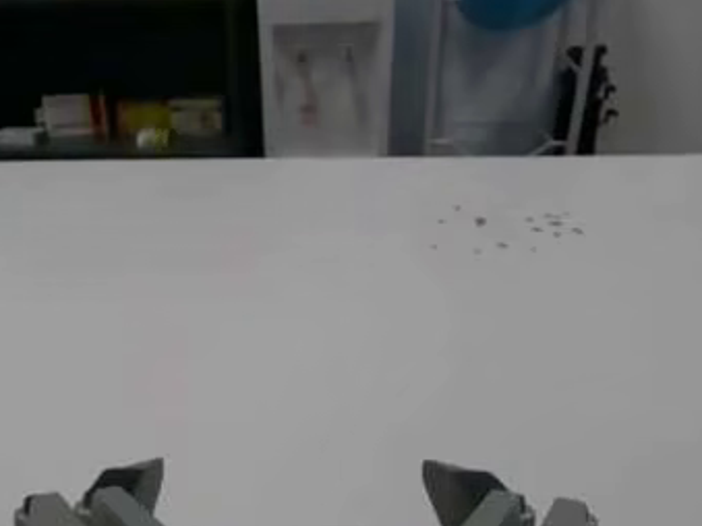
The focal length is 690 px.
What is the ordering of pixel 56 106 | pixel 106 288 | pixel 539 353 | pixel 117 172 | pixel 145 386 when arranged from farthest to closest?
pixel 56 106 > pixel 117 172 > pixel 106 288 > pixel 539 353 > pixel 145 386

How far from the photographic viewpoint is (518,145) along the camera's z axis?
78.48 inches

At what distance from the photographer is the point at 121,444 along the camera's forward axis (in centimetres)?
31.3

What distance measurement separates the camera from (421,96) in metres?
1.95

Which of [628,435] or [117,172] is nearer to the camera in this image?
[628,435]

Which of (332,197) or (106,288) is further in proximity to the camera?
(332,197)

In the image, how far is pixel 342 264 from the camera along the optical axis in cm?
48.2

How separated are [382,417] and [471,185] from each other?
323mm

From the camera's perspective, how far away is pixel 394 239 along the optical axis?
517mm

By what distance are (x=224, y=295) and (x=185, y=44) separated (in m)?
1.60

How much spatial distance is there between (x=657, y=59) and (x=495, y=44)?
1.341 ft

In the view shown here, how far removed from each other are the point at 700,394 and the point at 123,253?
0.37 metres

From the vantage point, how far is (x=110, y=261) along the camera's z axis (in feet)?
1.58

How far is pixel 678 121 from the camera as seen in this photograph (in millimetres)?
1970

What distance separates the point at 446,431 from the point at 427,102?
1535 millimetres

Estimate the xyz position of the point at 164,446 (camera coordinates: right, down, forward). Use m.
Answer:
(-0.089, 0.087, 0.313)

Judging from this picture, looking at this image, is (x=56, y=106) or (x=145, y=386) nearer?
(x=145, y=386)

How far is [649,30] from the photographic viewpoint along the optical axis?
1.87 m

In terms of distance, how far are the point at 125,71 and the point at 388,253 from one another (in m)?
1.65

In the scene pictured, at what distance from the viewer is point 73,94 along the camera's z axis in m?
1.94

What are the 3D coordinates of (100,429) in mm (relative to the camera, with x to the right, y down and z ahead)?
(-124, 82, 321)

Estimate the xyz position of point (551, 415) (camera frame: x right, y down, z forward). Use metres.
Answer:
(0.096, 0.074, 0.343)

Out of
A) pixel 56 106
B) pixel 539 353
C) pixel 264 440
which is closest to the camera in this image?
pixel 264 440
